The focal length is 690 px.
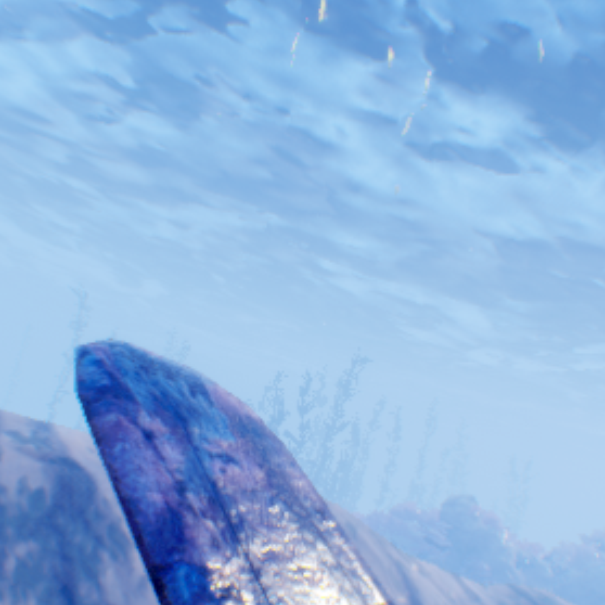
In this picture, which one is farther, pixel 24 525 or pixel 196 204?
pixel 196 204

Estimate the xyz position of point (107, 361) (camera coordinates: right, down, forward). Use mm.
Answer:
(-1009, 319, 3539)

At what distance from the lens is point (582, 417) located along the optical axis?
58.1 meters

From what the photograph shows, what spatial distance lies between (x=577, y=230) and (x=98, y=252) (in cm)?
3280

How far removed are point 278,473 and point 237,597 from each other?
1312mm

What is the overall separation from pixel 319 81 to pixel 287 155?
16.5 feet

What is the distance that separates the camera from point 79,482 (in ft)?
18.1

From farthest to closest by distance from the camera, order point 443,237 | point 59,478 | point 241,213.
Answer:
point 241,213, point 443,237, point 59,478

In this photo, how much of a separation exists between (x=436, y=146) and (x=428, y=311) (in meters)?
18.7

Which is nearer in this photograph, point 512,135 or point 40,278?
point 512,135

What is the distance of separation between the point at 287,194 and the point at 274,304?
840 inches

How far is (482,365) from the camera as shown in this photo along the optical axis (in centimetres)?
4815

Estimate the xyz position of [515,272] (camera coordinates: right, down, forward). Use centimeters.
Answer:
(838, -101, 2806)

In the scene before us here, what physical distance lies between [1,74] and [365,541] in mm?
21323

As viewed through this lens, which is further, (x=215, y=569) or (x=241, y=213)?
(x=241, y=213)

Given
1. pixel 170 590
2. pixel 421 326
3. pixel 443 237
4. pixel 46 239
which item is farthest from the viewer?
pixel 46 239

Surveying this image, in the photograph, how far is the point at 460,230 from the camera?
25.4m

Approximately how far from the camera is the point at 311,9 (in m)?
15.7

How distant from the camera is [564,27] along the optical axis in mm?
14086

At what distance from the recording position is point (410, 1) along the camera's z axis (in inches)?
574

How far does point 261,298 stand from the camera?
46.6 metres

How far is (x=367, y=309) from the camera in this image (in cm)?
4118

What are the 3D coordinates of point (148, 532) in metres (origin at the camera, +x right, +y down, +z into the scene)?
(-0.66, 0.99, 2.84)
